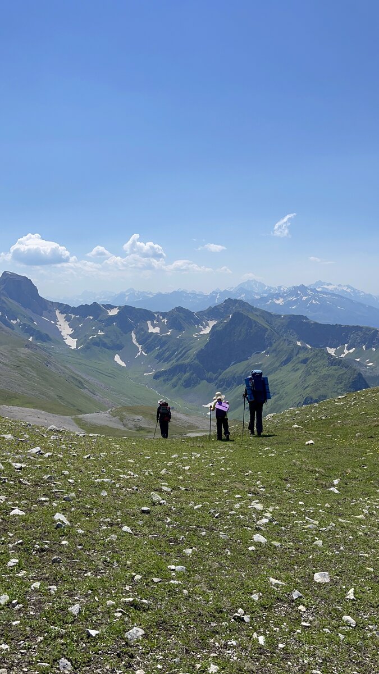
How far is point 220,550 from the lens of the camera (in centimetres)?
1138

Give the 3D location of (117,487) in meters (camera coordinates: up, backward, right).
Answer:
(-6.22, -15.63, -2.97)

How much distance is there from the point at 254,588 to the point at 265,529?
3541 millimetres

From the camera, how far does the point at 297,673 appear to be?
7.09 m

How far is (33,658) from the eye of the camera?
6.62m

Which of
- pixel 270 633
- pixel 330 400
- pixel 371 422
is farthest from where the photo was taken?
pixel 330 400

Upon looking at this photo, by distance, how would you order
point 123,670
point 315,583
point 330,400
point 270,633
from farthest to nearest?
point 330,400 → point 315,583 → point 270,633 → point 123,670

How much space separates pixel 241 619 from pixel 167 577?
2.10 metres

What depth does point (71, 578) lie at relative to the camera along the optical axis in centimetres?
902

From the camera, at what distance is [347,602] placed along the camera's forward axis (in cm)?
920

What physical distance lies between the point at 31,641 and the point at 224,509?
28.2 feet

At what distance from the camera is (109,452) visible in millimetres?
23062

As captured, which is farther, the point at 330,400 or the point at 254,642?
the point at 330,400

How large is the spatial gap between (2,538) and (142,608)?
172 inches

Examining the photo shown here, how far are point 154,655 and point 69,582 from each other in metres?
2.74

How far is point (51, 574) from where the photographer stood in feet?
29.7

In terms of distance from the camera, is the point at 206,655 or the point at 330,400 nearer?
the point at 206,655

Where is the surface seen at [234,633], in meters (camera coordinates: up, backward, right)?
(-6.26, -8.01, 0.96)

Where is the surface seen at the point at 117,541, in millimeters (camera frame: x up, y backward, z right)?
(-5982, -11070, -2117)

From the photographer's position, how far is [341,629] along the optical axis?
8281mm

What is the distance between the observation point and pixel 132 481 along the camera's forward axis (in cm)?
1695

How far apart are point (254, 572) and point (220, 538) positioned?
76.1 inches

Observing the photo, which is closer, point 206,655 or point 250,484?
point 206,655
